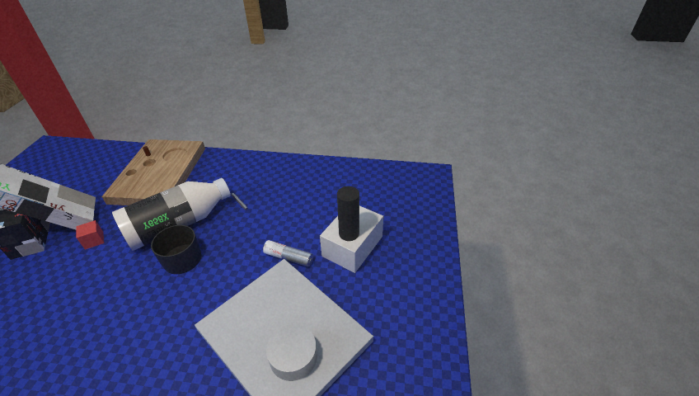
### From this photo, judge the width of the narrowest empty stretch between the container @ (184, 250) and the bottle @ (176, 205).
approximately 0.011 metres

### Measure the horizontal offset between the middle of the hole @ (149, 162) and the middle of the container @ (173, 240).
approximately 0.220 metres

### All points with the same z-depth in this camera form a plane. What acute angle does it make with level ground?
approximately 47°

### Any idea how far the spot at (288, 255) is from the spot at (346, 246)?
approximately 0.081 metres

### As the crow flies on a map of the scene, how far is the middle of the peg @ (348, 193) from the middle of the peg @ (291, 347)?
approximately 0.157 metres

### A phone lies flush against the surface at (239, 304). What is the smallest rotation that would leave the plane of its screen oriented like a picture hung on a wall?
approximately 90°

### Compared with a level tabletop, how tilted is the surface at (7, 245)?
approximately 90°

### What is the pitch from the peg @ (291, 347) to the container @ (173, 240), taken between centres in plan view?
approximately 0.216 metres

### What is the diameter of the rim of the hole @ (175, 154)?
approximately 0.040 metres

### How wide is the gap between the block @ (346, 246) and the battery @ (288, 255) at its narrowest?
approximately 0.012 metres

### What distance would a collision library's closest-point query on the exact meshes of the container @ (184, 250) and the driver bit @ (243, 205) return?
approximately 0.087 metres

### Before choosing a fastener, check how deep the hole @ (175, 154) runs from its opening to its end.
approximately 0.005 metres

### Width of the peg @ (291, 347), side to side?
approximately 0.050 metres

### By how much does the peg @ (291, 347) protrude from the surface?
approximately 0.021 metres

